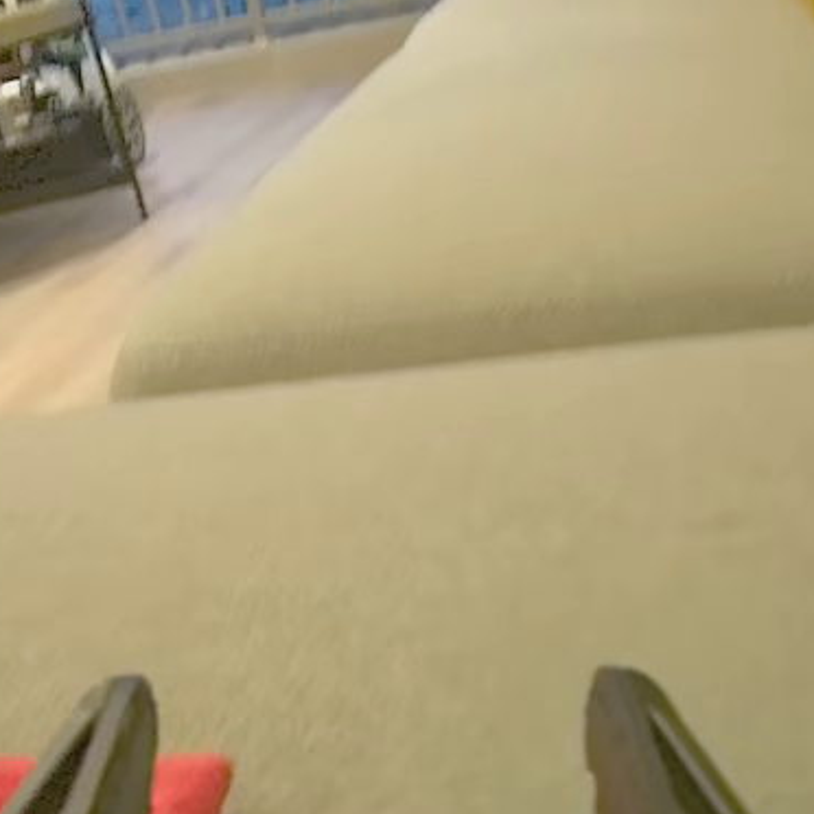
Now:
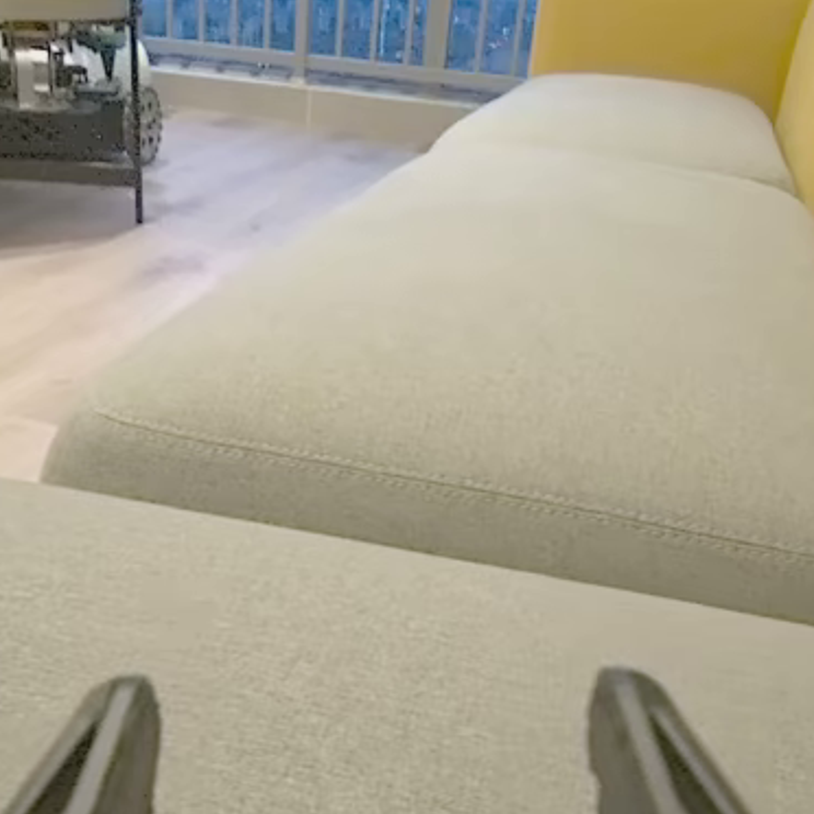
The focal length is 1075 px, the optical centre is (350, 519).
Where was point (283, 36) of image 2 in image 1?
[236, 6]
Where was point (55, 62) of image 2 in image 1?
[28, 91]
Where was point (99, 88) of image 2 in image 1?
[75, 104]
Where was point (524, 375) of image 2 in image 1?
[532, 198]
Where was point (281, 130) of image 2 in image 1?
[261, 93]
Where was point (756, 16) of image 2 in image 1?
out of view
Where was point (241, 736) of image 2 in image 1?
[324, 509]
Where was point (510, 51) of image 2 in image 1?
out of view
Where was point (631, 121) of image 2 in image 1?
out of view
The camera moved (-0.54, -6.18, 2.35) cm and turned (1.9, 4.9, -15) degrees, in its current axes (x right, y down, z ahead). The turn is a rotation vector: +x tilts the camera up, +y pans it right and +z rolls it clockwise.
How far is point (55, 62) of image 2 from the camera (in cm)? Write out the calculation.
In image 1: (28, 91)
Lens distortion: small
With the camera's turn undone = (28, 91) rotated by (-1.9, -4.9, 15) degrees = (52, 40)
Parallax in y = 40 - 62 = -22 px
Pixels from centre = 40 - 519 = -479 px
Depth = (focal length · move down - pixels from centre · move ahead) / parallax = (1075 · (-6.18) - (-479) · 2.35) / (-22) = (-6643.5 - (-1125.65)) / (-22) = -5517.85 / (-22) = 250.8 cm
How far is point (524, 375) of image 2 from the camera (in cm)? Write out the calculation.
In image 1: (532, 198)
Lens distortion: small
With the camera's turn undone = (532, 198) rotated by (-1.9, -4.9, 15) degrees = (509, 285)
Parallax in y = 285 - 375 = -90 px
Pixels from centre = 285 - 519 = -234 px
Depth = (focal length · move down - pixels from centre · move ahead) / parallax = (1075 · (-6.18) - (-234) · 2.35) / (-90) = (-6643.5 - (-549.9)) / (-90) = -6093.6 / (-90) = 67.7 cm
